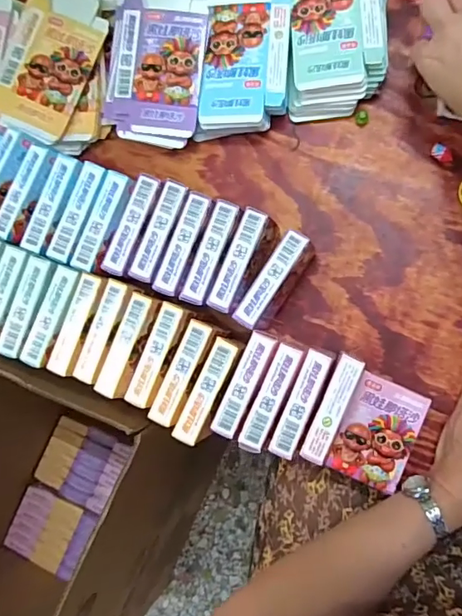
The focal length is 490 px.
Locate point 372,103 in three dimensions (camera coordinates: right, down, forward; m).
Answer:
(0.142, -0.203, 0.470)

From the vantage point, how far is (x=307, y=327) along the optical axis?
18.63 inches

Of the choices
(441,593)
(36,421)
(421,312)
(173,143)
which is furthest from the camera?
(36,421)

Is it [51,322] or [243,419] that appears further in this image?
[51,322]

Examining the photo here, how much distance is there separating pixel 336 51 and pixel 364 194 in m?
0.134

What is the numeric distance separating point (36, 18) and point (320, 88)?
0.299m

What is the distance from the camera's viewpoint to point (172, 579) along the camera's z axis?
1.118 meters

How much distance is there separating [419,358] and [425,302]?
54 millimetres

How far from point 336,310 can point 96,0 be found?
15.73 inches

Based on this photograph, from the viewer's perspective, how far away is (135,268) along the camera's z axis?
1.464 feet

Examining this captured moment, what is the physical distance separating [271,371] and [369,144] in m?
0.243

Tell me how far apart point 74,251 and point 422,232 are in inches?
12.65

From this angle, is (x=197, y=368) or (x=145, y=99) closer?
(x=197, y=368)

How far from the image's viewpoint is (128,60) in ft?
1.625

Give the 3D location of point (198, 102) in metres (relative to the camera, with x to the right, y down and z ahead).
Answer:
(-0.028, -0.199, 0.482)

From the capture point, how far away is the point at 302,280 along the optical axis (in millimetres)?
475

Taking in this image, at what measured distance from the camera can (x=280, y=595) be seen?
0.340 m

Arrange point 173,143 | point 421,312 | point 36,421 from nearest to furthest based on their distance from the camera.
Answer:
point 421,312 → point 173,143 → point 36,421

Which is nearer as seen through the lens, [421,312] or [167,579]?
[421,312]

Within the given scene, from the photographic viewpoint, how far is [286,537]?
48.8cm

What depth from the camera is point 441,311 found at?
1.444 feet

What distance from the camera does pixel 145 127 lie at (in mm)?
494

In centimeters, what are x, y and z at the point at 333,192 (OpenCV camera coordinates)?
(10.3, -11.4, 47.1)
